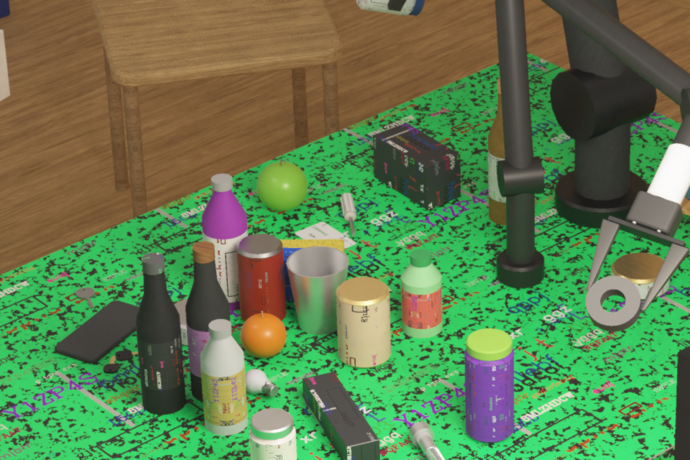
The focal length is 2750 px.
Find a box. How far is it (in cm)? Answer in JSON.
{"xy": [417, 166], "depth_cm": 419.7}
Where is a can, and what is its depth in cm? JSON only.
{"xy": [261, 276], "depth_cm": 389.1}
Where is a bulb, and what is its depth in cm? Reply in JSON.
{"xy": [259, 383], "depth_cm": 376.8}
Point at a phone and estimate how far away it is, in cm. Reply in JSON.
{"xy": [100, 333], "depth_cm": 392.4}
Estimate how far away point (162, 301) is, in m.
3.680
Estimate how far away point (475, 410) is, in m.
3.643
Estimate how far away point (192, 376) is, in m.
3.771
